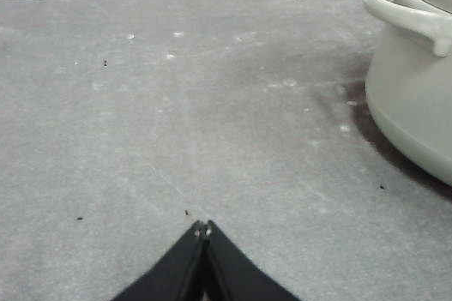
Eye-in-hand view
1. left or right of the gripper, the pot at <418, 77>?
Right, judging by the image.
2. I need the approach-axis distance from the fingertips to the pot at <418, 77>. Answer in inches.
5.7 in along the approach axis.
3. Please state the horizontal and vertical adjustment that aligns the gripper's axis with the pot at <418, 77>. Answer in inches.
Move 5.6 in to the right and 1.2 in up.
